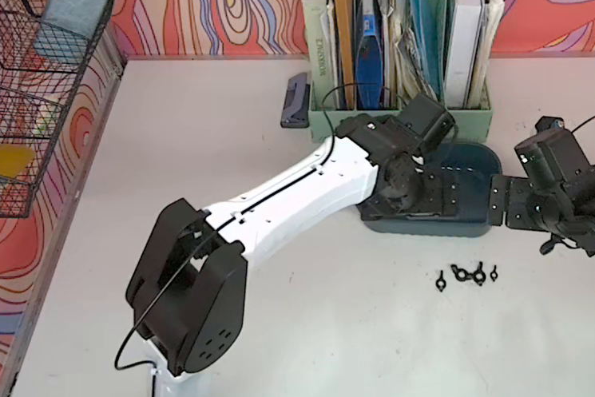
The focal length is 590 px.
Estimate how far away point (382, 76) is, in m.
1.04
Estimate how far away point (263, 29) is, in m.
1.21
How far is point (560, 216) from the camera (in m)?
0.64
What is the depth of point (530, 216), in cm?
73.6
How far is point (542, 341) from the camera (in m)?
0.87
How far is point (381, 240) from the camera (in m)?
0.97
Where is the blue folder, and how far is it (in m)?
(370, 57), 0.978 m
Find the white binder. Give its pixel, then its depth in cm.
(466, 1), 93.8 cm
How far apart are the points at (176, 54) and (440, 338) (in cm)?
79.5
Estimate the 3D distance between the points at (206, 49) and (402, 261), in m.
0.63
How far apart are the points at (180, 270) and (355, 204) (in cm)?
19.9
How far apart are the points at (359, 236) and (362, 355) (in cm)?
19.1
